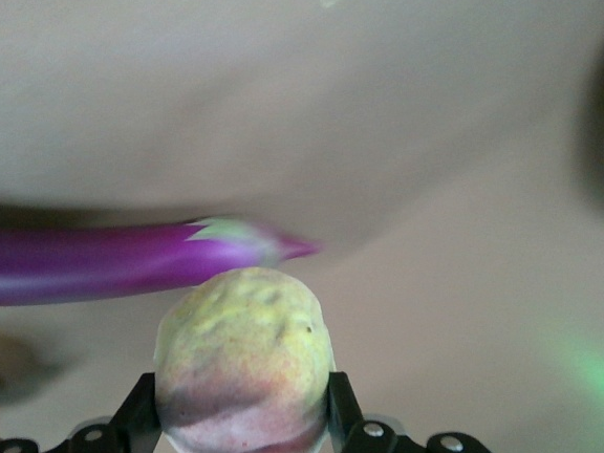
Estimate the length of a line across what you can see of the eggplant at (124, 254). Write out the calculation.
Real span ≈ 3.7 cm
Endpoints: (124, 227), (125, 294)
Span in the image = sqrt((125 - 124)^2 + (294 - 227)^2) = 67 px
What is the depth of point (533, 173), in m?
0.27
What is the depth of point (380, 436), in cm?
10.8
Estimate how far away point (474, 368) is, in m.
0.36
